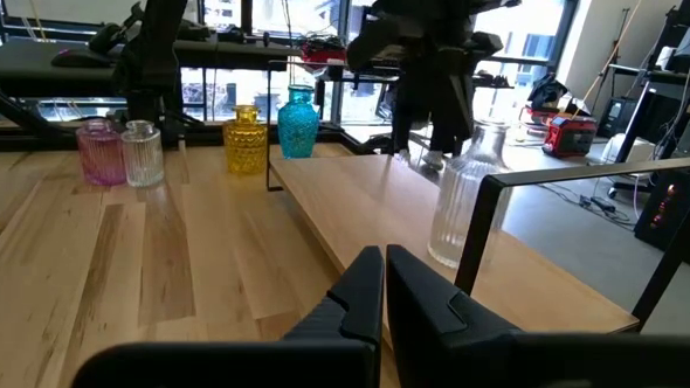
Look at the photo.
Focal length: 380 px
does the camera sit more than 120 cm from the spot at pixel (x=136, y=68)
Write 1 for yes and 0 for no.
0
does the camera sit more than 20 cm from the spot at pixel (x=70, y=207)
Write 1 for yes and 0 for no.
1
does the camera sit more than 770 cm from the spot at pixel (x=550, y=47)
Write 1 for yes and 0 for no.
0
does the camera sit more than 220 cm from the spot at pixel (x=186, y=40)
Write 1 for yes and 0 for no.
0
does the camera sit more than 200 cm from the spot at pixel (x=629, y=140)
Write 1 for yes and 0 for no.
1
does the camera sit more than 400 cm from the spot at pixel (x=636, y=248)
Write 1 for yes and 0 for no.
0
